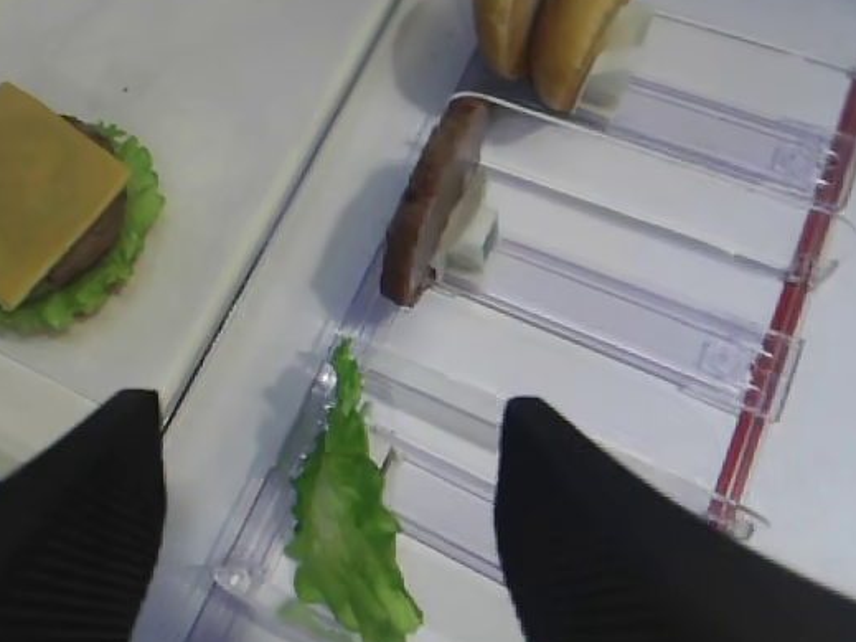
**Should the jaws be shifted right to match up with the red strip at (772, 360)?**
Yes

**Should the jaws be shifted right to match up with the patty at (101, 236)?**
No

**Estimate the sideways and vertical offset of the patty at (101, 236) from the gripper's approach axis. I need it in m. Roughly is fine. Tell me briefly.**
Shift 0.11 m to the left and 0.06 m down.

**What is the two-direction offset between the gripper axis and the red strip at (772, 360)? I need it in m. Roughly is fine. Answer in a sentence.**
The gripper should go 0.19 m to the right and 0.10 m down.

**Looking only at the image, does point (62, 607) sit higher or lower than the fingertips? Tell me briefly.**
Point (62, 607) is lower in the image.

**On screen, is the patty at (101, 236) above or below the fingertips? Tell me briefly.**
The patty at (101, 236) appears above the fingertips in the picture.

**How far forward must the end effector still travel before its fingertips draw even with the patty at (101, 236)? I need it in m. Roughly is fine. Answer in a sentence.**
Ignoring sideways offset, the patty at (101, 236) is ahead of the fingertips along the tool axis by 0.25 m.

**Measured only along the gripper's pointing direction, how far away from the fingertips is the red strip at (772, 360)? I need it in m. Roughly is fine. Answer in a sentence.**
Projected onto the approach axis, the distance from the fingertips to the red strip at (772, 360) comes to 0.21 m.

